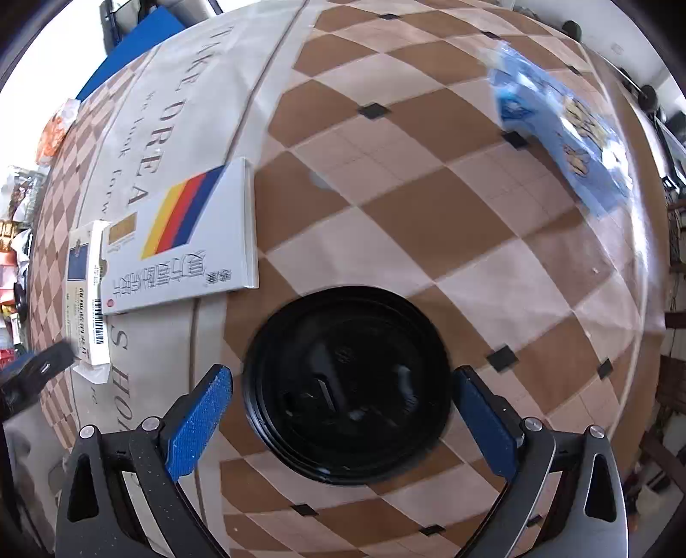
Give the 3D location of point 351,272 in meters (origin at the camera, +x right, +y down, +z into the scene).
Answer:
(0.005, -0.010, 0.137)

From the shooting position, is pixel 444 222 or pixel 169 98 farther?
pixel 169 98

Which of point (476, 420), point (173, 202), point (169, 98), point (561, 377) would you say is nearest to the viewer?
point (476, 420)

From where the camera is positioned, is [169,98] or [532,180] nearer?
[532,180]

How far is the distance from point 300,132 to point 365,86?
6.0 centimetres

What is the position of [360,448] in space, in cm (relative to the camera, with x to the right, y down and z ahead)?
(0.9, 7.2, 10.7)

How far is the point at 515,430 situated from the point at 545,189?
0.140 metres

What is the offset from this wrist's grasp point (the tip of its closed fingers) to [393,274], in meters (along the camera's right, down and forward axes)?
(0.025, -0.045, 0.004)

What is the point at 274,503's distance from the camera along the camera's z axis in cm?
13.4

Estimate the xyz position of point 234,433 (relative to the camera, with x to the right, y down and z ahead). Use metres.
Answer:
(-0.066, 0.088, 0.139)

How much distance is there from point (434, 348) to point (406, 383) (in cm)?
2.0

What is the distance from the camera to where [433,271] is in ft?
0.425

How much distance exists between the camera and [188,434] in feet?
0.217

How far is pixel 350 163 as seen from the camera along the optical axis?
14.2 centimetres

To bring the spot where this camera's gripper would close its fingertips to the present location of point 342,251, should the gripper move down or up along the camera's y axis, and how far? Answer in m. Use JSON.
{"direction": "up", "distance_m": 0.057}

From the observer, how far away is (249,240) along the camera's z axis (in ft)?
0.466

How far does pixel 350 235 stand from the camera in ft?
0.457

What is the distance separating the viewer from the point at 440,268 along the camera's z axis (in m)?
0.129

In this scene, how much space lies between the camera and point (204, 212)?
145 mm

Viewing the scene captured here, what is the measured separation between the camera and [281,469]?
13.3cm

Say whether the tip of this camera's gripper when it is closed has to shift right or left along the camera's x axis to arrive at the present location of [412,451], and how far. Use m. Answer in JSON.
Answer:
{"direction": "right", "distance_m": 0.031}

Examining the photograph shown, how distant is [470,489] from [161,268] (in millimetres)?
241

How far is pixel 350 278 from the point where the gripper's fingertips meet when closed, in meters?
0.044

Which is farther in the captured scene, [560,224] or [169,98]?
[169,98]

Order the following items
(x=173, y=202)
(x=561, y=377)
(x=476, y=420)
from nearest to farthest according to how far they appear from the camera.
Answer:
(x=476, y=420) < (x=561, y=377) < (x=173, y=202)

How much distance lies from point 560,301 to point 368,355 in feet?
0.376

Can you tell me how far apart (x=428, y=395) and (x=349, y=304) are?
2.13 inches
